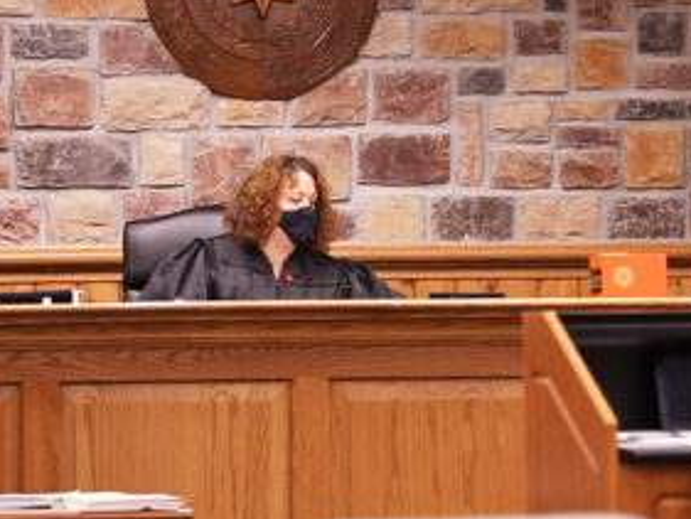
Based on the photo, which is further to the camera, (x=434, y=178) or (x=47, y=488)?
(x=434, y=178)

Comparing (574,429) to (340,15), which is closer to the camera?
(574,429)

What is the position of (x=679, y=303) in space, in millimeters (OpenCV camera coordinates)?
(707, 94, 5718)

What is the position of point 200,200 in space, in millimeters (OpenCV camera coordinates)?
(-542, -221, 10123)

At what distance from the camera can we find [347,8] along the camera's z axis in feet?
33.6

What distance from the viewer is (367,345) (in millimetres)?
7184

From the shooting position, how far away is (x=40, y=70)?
1009 centimetres

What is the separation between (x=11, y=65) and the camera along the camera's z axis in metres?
10.1

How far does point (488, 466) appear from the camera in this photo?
7.16 meters

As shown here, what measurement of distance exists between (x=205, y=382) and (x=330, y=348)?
0.34 meters

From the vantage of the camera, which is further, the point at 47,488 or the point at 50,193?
the point at 50,193

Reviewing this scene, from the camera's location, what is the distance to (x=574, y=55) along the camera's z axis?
10.3 meters

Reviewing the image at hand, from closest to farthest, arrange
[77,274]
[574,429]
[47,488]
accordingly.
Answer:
[574,429], [47,488], [77,274]

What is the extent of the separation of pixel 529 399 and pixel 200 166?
531 cm

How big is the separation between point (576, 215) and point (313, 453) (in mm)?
3483

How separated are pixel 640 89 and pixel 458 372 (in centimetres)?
342

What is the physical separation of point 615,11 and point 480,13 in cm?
53

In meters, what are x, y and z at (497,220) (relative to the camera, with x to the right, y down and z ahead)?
(0.58, -0.15, 10.31)

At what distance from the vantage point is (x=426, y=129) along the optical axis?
10277 millimetres

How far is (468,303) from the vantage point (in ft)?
23.6

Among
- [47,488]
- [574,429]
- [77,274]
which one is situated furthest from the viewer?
[77,274]

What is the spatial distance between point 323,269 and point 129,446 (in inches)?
63.9

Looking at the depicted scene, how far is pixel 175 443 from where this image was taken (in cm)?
706
